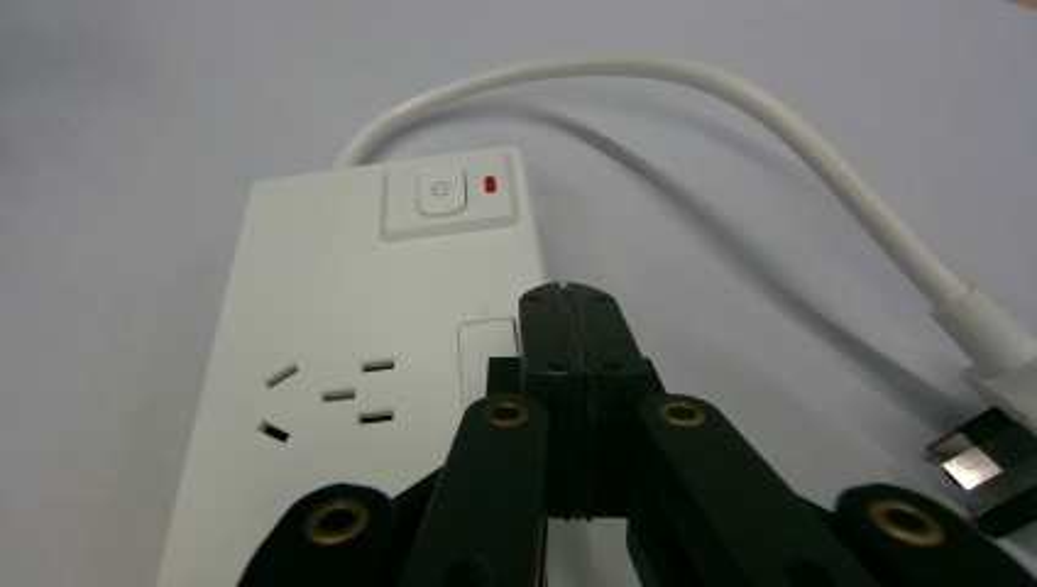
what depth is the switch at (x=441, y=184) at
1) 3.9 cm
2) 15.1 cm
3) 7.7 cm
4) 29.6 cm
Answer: 2) 15.1 cm
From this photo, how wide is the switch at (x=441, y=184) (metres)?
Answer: 0.013 m
